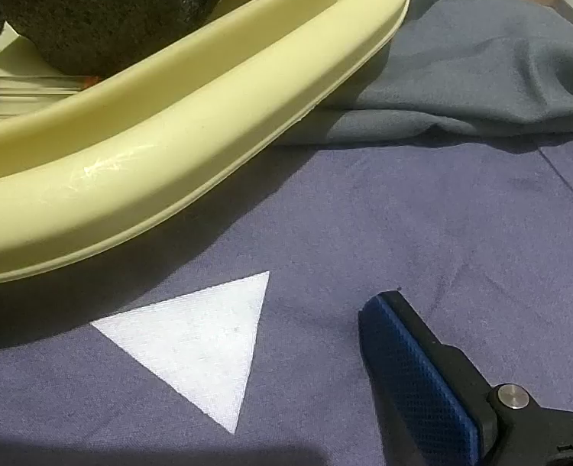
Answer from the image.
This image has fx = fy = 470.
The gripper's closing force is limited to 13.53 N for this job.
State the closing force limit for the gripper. 13.53 N
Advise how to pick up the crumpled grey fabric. Pinch a raised fold and lift gently
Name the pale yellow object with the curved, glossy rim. A plastic tub or basin
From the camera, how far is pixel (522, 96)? Approx. 20.6 centimetres
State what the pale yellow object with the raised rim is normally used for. It is used for holding or carrying things.
